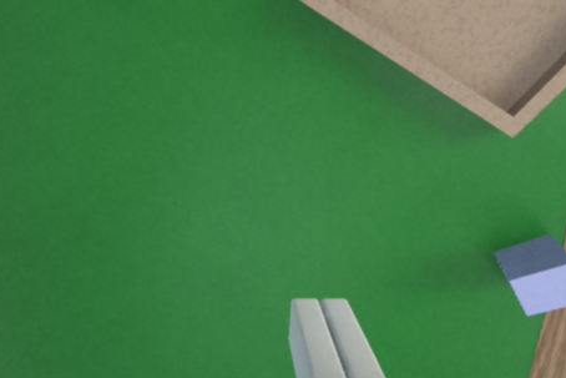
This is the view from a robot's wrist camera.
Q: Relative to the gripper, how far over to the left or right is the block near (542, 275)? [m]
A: 0.139 metres to the right, approximately.
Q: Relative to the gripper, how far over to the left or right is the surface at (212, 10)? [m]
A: 0.047 metres to the left, approximately.
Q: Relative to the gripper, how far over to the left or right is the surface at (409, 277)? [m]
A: 0.092 metres to the right, approximately.
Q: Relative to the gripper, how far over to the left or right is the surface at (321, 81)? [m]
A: 0.018 metres to the right, approximately.
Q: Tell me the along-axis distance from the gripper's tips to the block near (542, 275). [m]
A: 0.060 metres or so.
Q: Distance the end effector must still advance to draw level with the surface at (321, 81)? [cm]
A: 11.5 centimetres in the pointing direction.
